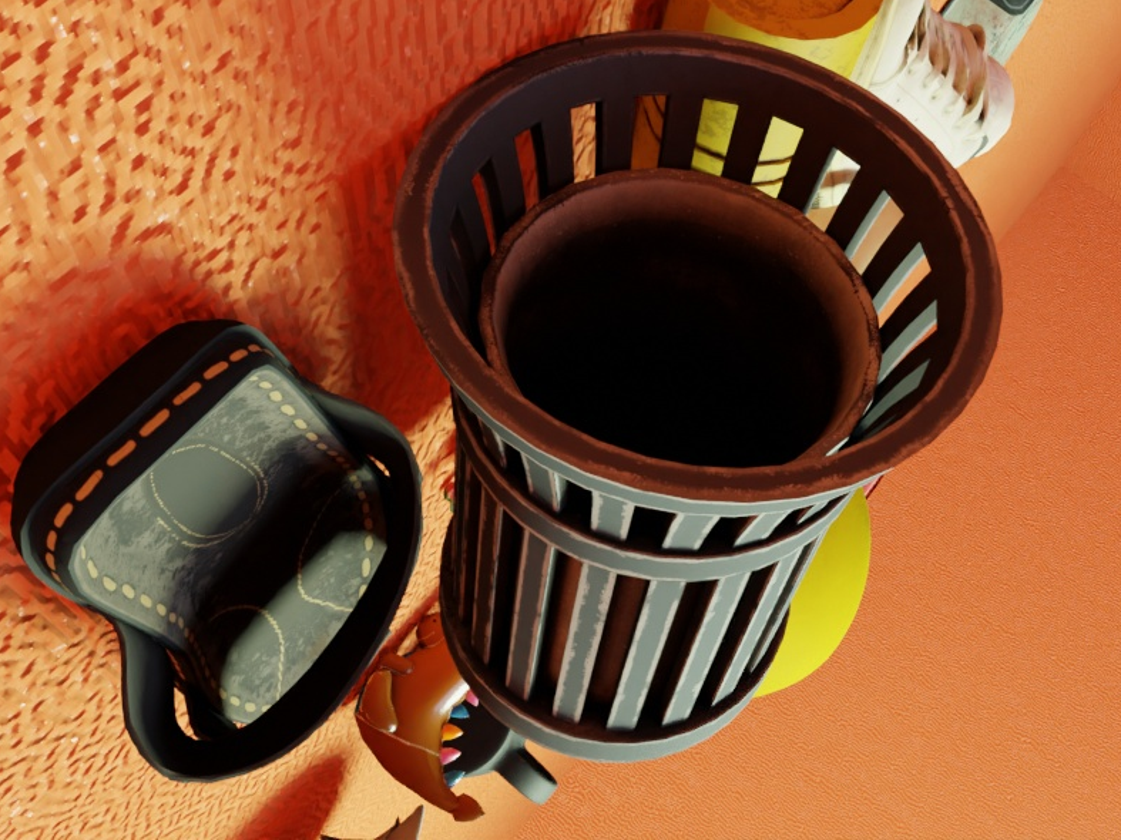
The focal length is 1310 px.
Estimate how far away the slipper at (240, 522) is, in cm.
40.4
